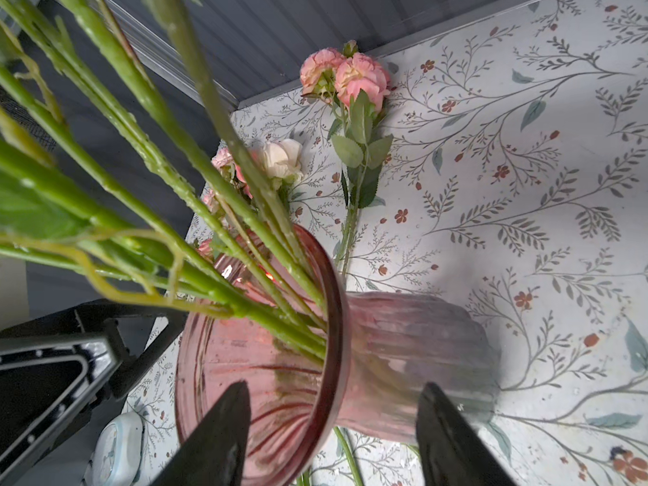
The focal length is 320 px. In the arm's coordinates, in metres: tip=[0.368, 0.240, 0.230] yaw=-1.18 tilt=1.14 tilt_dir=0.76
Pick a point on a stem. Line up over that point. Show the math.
Stem: pixel (355, 472)
Going straight down, the gripper lands at: (333, 400)
Error right in the picture ≈ -0.139 m (as if seen from straight overhead; perspective puts the point's pixel right of the landing spot)
Error up in the picture ≈ -0.040 m
Picture right, in the arm's axes = (cos(yaw), sin(yaw)) = (cos(-1.18), sin(-1.18)) = (0.381, -0.925)
Picture up, in the arm's axes = (-sin(yaw), cos(yaw)) = (0.925, 0.381)
Move = error right * picture right + error up * picture up = -0.139 * (0.381, -0.925) + (-0.040) * (0.925, 0.381) = (-0.090, 0.113) m
Target = tip + move = (0.368, 0.240) + (-0.090, 0.113) = (0.278, 0.353) m
Distance to move = sqrt((-0.090)^2 + 0.113^2) = 0.144 m
Already lined up (within 0.02 m)? 0.144 >= 0.02, so no
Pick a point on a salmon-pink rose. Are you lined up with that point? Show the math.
Salmon-pink rose: pixel (361, 74)
Going straight down, the gripper lands at: (333, 400)
Error right in the picture ≈ -0.067 m (as if seen from straight overhead; perspective puts the point's pixel right of the landing spot)
Error up in the picture ≈ 0.360 m
Picture right, in the arm's axes = (cos(yaw), sin(yaw)) = (cos(-1.18), sin(-1.18)) = (0.381, -0.925)
Picture up, in the arm's axes = (-sin(yaw), cos(yaw)) = (0.925, 0.381)
Move = error right * picture right + error up * picture up = -0.067 * (0.381, -0.925) + 0.360 * (0.925, 0.381) = (0.307, 0.199) m
Target = tip + move = (0.368, 0.240) + (0.307, 0.199) = (0.675, 0.439) m
Distance to move = sqrt(0.307^2 + 0.199^2) = 0.366 m
Lined up (within 0.02 m)? 0.366 >= 0.02, so no
